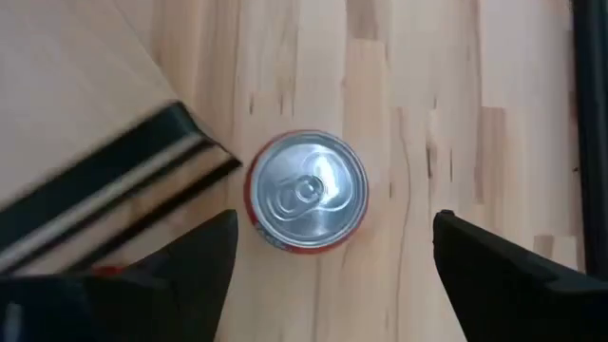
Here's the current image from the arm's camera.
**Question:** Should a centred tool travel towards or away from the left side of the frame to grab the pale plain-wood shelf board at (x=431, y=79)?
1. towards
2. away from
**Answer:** 2. away from

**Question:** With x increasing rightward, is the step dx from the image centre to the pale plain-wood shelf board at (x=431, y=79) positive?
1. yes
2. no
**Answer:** 1. yes

